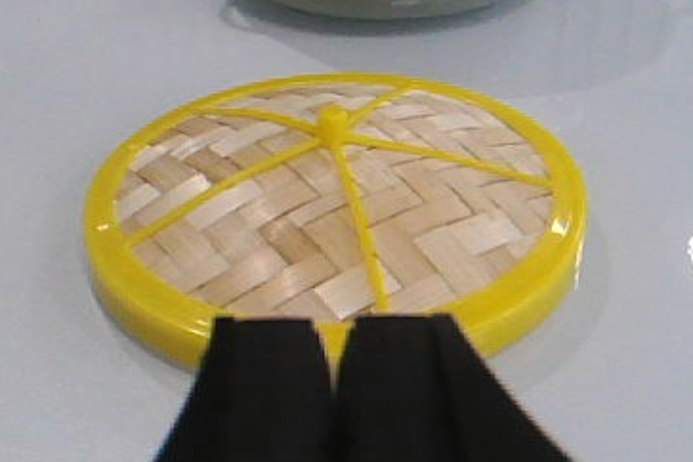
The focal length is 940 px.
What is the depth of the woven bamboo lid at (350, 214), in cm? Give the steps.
Real size ≈ 21.3 cm
Edges: (86, 225), (585, 206)
Size in the image = sqrt((585 - 86)^2 + (225 - 206)^2) = 499 px
Distance from the camera = focal length * real size / size in the image = 940 * 21.3 / 499 = 40.1 cm
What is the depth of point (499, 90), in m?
0.539
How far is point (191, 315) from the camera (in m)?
0.347
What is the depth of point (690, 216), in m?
0.427
